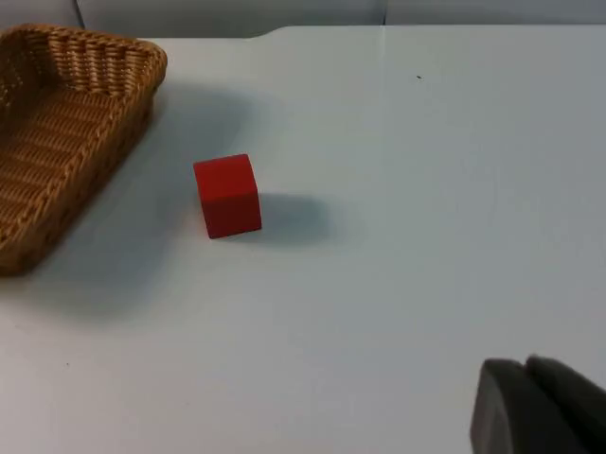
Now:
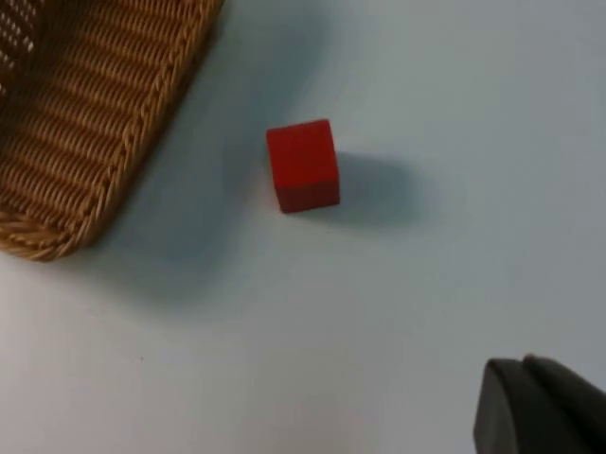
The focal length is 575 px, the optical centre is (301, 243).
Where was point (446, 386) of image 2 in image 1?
[369, 366]
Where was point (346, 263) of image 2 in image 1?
[269, 274]
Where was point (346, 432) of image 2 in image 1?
[274, 416]
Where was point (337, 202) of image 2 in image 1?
[259, 227]
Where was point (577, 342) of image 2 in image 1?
[482, 321]
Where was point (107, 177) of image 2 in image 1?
[46, 194]
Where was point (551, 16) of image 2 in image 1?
[425, 99]
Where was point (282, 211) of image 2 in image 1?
[210, 236]
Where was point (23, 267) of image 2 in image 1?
out of view
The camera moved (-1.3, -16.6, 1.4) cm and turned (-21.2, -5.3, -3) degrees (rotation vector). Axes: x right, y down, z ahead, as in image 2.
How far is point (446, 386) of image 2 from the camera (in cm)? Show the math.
Same point in image 1: (369, 366)
Lens distortion: small
Without the rotation = (369, 366) rotated by (21.2, 5.3, 3) degrees = (422, 156)
Shift in y = 156 − 386 = -230 px
Pixels from centre = 156 − 243 = -87 px
Depth = (focal length × move down − pixels from centre × move ahead) / shift = (575 × (-16.6) − (-87) × 1.4) / (-230) = (-9545 − (-121.8)) / (-230) = -9423.2 / (-230) = 41.0 cm
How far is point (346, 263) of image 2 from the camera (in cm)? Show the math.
Same point in image 1: (269, 274)
Lens distortion: small
Without the rotation = (269, 274) rotated by (21.2, 5.3, 3) degrees = (327, 55)
Shift in y = 55 − 263 = -208 px
Pixels from centre = 55 − 243 = -188 px
Depth = (focal length × move down − pixels from centre × move ahead) / shift = (575 × (-16.6) − (-188) × 1.4) / (-208) = (-9545 − (-263.2)) / (-208) = -9281.8 / (-208) = 44.6 cm
